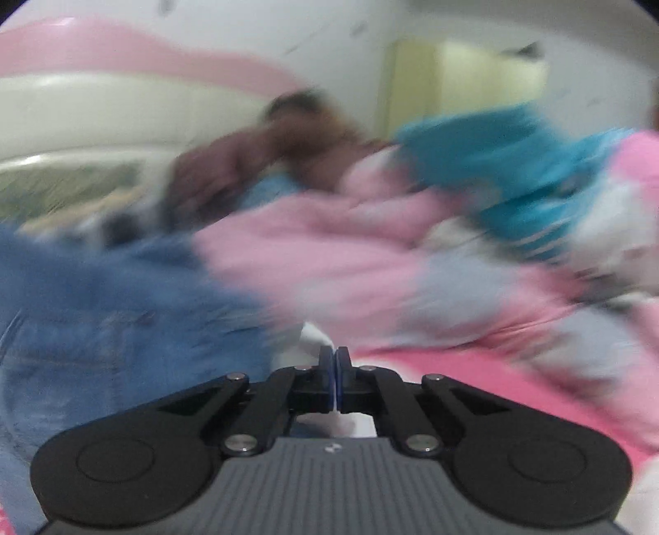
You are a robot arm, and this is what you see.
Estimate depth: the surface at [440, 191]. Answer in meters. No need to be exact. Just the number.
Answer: 0.53
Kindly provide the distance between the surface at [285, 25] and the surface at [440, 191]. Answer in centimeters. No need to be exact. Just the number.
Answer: 101
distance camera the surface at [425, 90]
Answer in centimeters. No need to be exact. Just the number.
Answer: 161
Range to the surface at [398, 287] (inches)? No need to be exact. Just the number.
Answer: 15
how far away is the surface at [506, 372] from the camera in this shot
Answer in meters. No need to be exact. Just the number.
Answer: 0.35
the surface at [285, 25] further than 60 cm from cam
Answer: Yes
